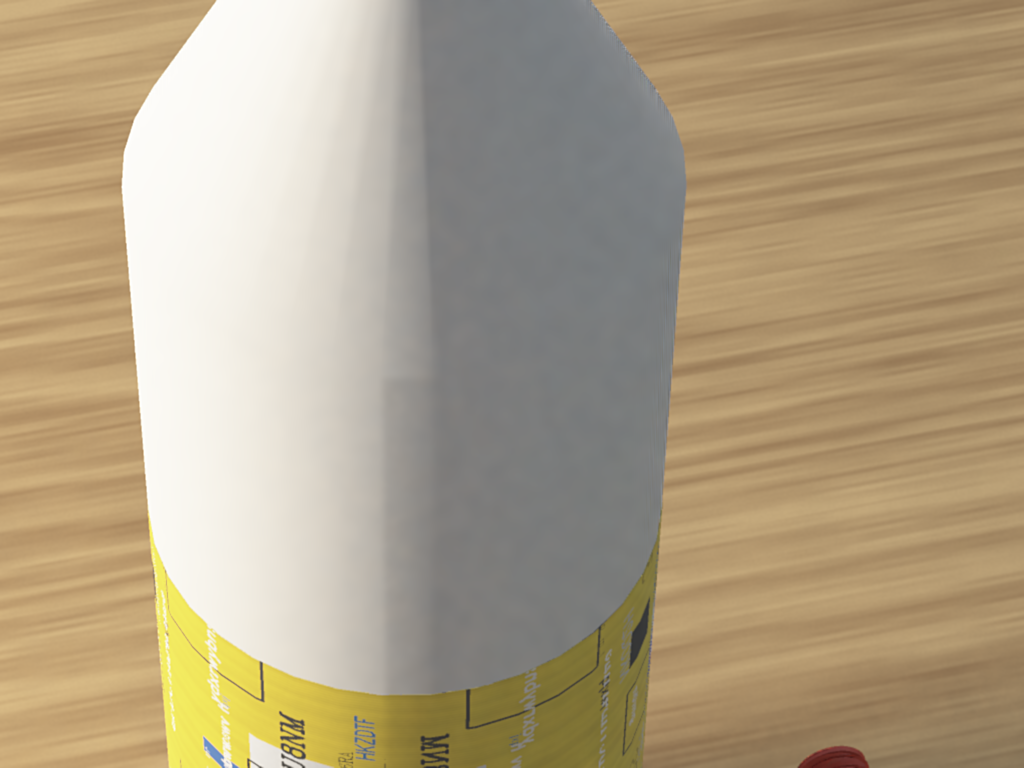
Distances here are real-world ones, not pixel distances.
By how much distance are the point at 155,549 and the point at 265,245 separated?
0.097 meters

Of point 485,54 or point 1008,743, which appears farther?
point 1008,743

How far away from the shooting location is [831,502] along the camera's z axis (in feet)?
2.760

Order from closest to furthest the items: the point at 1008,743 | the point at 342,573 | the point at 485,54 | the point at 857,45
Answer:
the point at 485,54, the point at 342,573, the point at 1008,743, the point at 857,45

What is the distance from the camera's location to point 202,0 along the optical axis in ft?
3.115

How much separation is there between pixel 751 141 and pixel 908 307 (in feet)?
0.215

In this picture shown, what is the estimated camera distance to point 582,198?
1.815 feet

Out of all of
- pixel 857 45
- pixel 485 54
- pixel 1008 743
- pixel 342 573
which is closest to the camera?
pixel 485 54

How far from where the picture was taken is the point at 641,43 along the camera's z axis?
94.2cm

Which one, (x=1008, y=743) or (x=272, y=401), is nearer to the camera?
(x=272, y=401)

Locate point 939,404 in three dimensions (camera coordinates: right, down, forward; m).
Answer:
(0.099, 0.005, 0.862)

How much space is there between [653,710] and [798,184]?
6.53 inches

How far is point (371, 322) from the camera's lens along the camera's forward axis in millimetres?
548

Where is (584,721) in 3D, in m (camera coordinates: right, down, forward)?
(0.012, 0.058, 0.635)

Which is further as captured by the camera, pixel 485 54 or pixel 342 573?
pixel 342 573

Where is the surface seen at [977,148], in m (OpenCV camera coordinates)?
(0.115, -0.058, 0.919)

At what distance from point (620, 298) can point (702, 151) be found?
14.14 inches

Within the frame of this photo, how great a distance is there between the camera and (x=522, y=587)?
595 millimetres

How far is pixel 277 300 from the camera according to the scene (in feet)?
1.807

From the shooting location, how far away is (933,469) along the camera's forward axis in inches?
33.40

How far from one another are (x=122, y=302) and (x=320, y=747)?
0.275 metres

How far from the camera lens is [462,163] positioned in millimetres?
541

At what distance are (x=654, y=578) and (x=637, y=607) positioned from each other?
1.1cm
